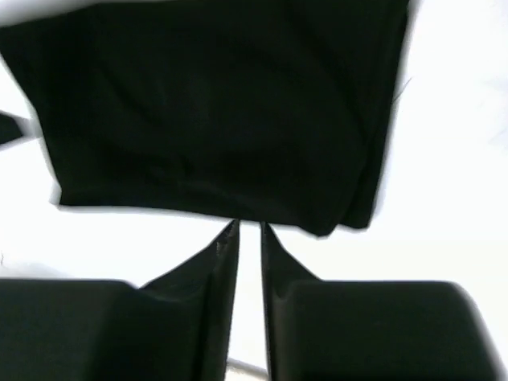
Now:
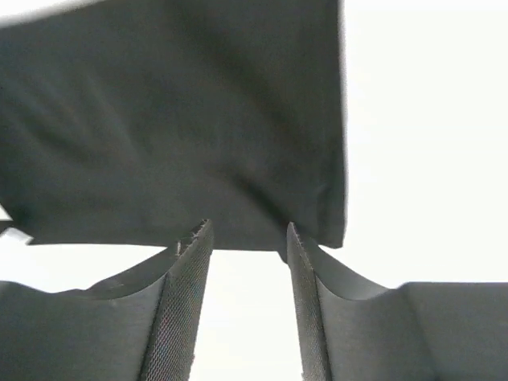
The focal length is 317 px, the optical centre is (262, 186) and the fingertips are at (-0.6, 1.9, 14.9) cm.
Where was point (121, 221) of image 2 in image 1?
[171, 185]
